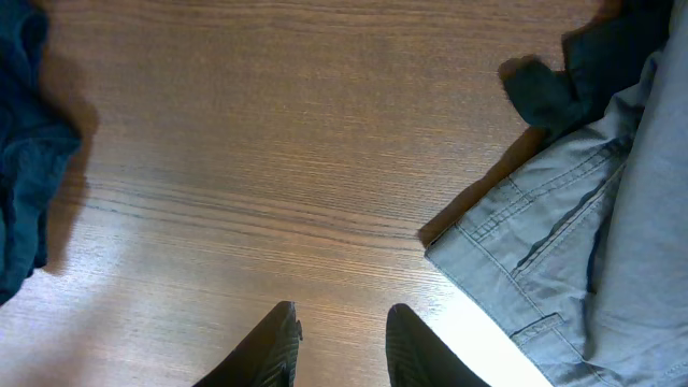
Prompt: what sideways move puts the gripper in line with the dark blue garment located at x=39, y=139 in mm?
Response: left: 256

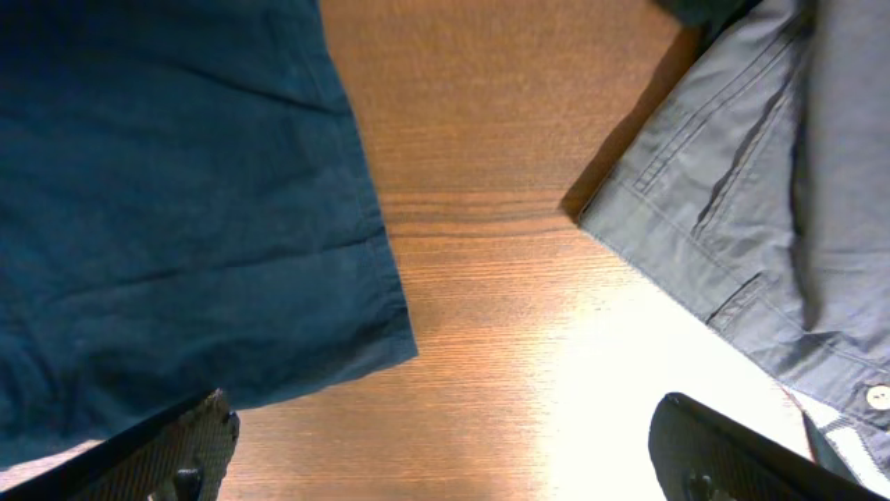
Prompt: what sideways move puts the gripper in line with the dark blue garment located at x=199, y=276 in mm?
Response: left: 160

